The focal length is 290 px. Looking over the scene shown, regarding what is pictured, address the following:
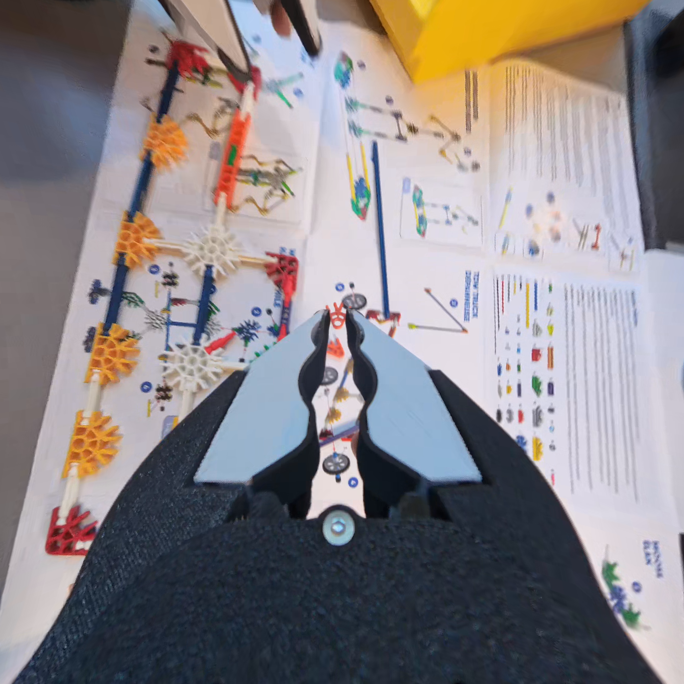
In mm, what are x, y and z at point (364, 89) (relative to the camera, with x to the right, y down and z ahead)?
(18, -205, 234)

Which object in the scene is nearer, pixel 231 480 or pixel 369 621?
pixel 369 621

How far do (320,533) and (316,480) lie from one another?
5.92 inches

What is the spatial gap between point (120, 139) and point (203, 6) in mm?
130

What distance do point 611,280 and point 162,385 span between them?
1.170 feet

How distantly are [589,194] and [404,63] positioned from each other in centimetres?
19.4

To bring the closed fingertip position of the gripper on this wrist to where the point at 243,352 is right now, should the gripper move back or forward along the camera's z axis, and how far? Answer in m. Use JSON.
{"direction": "forward", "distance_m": 0.041}

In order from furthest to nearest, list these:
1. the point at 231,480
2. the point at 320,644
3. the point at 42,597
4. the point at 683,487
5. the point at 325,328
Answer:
the point at 683,487 > the point at 42,597 > the point at 325,328 > the point at 231,480 > the point at 320,644

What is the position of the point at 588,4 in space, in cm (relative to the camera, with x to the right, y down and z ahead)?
(20.7, -28.3, 24.1)

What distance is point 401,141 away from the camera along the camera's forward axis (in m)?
0.232

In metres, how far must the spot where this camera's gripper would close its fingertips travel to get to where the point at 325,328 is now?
0.033

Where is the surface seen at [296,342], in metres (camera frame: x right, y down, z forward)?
(-0.017, 0.000, 0.109)

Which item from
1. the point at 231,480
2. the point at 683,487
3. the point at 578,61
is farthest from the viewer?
the point at 578,61

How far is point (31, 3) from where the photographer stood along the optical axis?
0.669ft

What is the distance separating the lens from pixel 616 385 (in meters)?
0.230

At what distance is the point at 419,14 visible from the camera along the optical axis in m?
0.190

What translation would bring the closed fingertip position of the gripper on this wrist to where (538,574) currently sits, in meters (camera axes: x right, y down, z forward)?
(0.033, 0.054, -0.104)

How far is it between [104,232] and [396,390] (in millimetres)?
221

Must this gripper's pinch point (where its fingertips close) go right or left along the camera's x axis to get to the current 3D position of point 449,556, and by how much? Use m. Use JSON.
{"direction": "right", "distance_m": 0.018}

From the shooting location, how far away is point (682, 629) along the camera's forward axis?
0.205 metres

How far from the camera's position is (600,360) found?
231mm

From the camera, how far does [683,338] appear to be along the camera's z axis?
0.245 meters

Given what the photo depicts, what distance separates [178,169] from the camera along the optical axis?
0.204 meters

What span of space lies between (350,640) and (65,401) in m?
0.216

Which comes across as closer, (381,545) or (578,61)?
(381,545)

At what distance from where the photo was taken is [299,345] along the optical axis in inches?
4.20

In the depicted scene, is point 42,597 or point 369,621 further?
point 42,597
